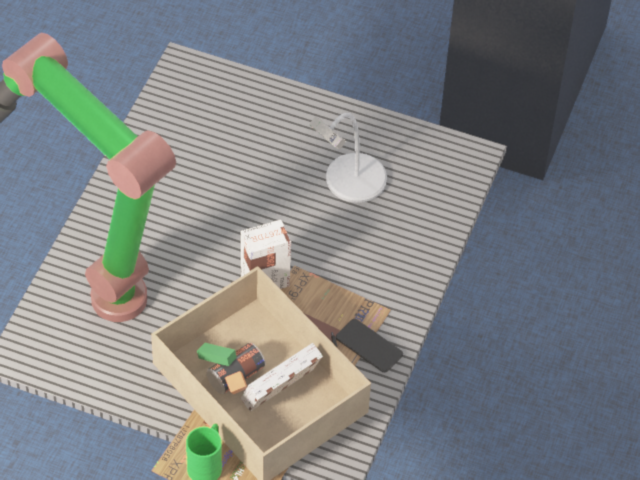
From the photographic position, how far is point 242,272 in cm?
487.0

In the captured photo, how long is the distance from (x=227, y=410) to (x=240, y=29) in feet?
6.801

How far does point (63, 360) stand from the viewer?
186.97 inches

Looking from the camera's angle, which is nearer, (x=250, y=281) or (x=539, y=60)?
(x=250, y=281)

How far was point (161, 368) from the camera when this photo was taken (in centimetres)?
471.8

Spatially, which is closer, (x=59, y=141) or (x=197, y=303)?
(x=197, y=303)

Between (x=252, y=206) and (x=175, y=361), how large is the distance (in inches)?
22.05

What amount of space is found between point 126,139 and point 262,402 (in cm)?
71.1

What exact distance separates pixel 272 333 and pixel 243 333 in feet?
0.217

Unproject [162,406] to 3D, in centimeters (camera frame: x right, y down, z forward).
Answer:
(-35.1, 37.1, 468.4)

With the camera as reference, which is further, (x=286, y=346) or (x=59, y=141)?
(x=59, y=141)

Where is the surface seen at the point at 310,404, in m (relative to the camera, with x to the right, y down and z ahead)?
(-0.021, 0.367, 4.692)

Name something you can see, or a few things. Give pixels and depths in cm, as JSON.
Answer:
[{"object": "mug", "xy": [204, 453], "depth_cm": 460.3}, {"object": "block", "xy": [216, 354], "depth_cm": 466.7}]

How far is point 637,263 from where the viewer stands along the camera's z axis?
598.5cm

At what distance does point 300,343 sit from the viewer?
4.785m

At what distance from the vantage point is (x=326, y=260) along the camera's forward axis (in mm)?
4938

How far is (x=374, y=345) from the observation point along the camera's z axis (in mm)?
4785

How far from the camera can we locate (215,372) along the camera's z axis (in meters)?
4.657
